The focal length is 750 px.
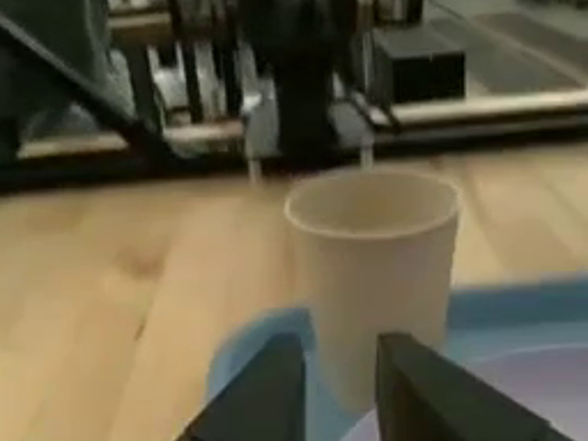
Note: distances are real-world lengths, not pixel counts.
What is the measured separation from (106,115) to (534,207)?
40.8cm

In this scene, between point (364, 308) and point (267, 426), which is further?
point (364, 308)

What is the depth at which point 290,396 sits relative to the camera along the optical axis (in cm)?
8.2

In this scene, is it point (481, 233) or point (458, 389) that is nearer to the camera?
point (458, 389)

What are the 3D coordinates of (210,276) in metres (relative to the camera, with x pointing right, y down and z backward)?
(-0.060, 0.040, -0.526)

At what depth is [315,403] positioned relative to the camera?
14.74 inches

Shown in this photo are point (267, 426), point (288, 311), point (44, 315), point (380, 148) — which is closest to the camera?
point (267, 426)

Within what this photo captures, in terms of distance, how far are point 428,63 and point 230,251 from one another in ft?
6.338

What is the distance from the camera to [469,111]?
2.573 feet

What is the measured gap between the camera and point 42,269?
1.849 ft

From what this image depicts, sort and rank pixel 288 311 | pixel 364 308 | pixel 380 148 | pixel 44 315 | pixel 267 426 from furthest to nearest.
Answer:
pixel 380 148, pixel 44 315, pixel 288 311, pixel 364 308, pixel 267 426

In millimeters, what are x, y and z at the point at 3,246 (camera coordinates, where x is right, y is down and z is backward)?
(-241, 22, -609)

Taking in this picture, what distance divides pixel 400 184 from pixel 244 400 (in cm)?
29.6

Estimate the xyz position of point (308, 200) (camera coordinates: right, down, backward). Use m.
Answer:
(0.007, -0.009, -0.359)

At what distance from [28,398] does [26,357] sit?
4.7 centimetres

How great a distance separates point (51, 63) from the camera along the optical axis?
27.77 inches

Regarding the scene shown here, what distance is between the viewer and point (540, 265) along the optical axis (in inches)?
19.62

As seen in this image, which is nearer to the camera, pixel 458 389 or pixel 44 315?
pixel 458 389

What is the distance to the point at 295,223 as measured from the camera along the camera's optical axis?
1.052ft

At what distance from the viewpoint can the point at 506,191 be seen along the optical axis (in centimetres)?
62.0

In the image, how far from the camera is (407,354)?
9.8cm

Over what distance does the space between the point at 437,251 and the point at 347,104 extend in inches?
18.04

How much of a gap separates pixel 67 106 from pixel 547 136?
1.611ft
